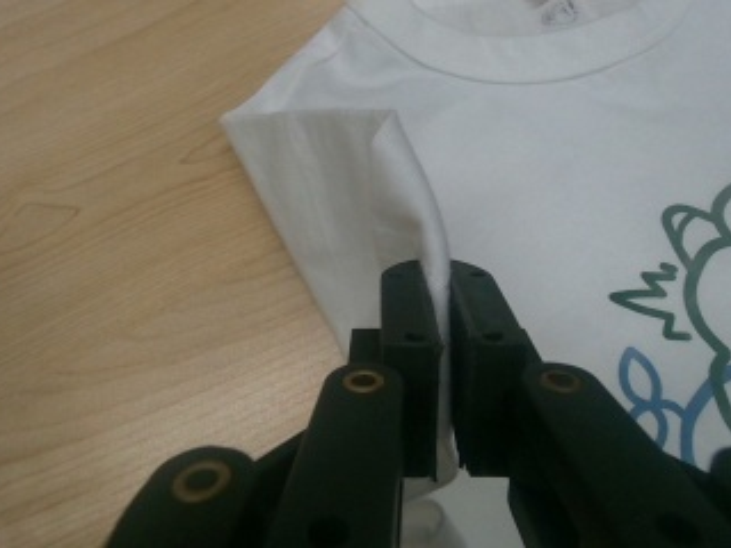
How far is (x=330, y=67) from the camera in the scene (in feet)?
0.60

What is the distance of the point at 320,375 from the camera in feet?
0.49

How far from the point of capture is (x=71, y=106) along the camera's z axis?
18.6cm

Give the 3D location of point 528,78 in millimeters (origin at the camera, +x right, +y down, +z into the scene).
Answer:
(60, -72, 179)

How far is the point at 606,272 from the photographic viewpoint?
0.15m

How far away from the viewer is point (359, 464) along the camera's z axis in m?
0.06

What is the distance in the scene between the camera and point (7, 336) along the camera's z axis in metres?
0.16

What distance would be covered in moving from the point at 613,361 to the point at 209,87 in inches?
6.57

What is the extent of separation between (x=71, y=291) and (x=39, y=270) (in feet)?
0.05

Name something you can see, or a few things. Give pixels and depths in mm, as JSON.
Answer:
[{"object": "T-shirt", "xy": [583, 147], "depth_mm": 169}]

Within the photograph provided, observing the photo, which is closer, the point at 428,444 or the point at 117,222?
the point at 428,444

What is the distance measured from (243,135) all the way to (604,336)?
13.4 cm

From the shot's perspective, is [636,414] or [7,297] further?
[7,297]

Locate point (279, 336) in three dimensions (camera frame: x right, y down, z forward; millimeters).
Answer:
(-26, 19, 155)

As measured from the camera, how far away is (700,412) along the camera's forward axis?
5.09 inches

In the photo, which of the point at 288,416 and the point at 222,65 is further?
the point at 222,65

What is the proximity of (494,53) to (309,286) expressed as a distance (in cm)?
11.2

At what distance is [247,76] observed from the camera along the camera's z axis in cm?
18.7
